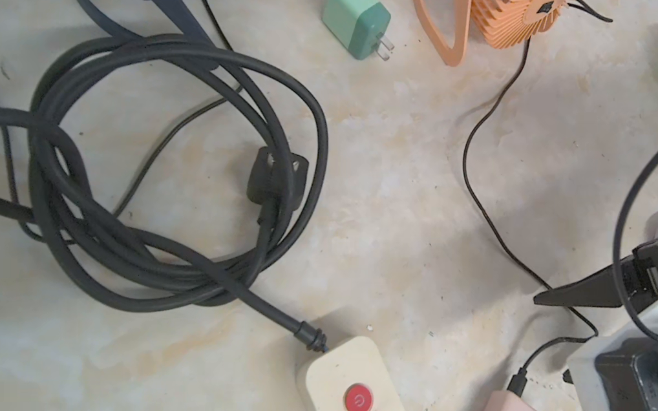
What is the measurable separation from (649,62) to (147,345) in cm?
56.9

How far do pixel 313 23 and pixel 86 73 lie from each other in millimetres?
171

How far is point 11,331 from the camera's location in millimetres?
256

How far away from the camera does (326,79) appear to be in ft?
1.12

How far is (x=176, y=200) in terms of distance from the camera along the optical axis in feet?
0.96

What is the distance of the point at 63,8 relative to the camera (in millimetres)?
312

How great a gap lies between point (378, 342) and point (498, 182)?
16.2 centimetres

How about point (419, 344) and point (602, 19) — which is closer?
point (419, 344)

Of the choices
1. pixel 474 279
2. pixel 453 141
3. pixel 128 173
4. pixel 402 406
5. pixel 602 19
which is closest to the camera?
pixel 402 406

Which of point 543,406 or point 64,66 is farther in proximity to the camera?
point 543,406

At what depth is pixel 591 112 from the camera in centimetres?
40.2

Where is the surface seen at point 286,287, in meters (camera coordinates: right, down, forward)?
(-0.023, 0.049, 0.289)

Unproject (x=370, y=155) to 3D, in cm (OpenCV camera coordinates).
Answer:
(3.4, -3.5, 33.0)

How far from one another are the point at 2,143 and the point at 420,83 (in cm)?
27.3

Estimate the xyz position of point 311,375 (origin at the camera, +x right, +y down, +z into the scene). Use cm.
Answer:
(-0.6, 8.8, 25.1)

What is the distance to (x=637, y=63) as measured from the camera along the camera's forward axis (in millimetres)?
446

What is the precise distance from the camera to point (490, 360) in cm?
30.3

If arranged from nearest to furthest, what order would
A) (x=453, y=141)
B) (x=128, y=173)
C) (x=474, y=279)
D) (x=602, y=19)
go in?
(x=128, y=173), (x=474, y=279), (x=453, y=141), (x=602, y=19)

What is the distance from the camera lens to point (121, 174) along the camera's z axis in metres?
0.29

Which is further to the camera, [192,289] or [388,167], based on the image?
[388,167]

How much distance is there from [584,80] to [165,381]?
1.453ft

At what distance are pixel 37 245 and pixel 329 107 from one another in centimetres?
18.8

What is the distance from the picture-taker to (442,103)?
1.182 ft
